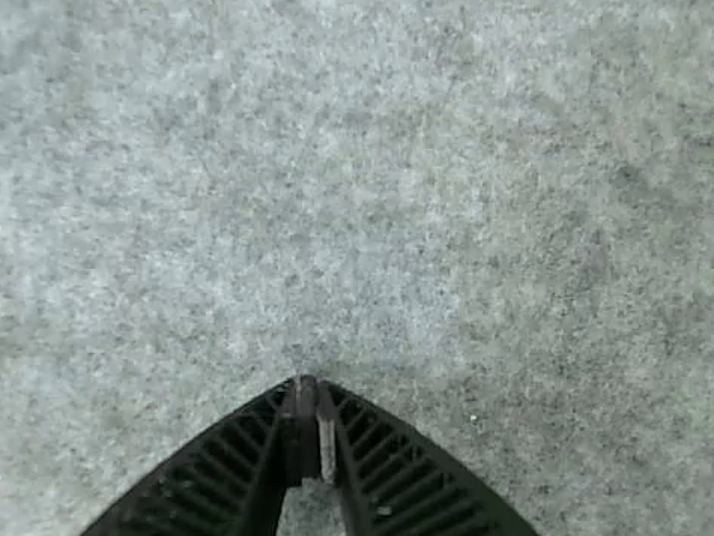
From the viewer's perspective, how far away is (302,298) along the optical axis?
13.4 centimetres

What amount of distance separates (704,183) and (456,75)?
5.6cm

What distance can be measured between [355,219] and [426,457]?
0.052 metres

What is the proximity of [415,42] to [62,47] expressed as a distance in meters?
0.070

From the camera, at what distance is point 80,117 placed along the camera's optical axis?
134 millimetres

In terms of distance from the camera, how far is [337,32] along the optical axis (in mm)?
139

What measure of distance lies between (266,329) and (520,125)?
6.6cm

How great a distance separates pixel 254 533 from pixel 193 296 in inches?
2.05

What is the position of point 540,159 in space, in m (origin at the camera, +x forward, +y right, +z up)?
(0.140, 0.037, 0.022)

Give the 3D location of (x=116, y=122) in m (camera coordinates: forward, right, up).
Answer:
(0.135, -0.047, 0.029)

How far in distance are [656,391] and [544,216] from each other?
4.1cm

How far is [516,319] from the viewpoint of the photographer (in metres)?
0.137

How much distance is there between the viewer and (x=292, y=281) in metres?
0.134

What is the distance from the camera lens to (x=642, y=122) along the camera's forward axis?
14.2 centimetres

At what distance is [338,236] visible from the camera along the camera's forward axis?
0.446 feet

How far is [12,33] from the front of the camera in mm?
135

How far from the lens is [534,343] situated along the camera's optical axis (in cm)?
13.7

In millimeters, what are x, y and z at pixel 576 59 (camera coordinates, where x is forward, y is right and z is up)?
(142, 45, 43)
